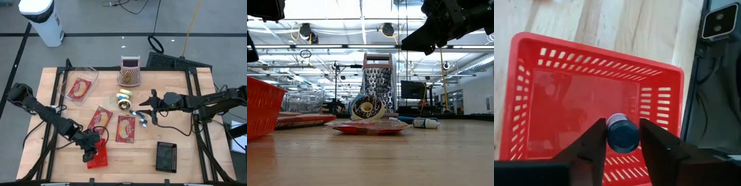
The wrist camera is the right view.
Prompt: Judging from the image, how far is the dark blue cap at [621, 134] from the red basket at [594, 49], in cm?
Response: 6.7 centimetres

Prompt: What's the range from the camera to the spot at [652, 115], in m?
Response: 0.194 metres

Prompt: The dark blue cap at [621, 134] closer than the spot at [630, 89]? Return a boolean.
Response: True

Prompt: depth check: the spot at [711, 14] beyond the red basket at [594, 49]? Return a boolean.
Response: True

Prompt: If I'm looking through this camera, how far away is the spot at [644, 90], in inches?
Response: 8.1 inches

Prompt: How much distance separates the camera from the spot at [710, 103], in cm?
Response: 47.3 centimetres

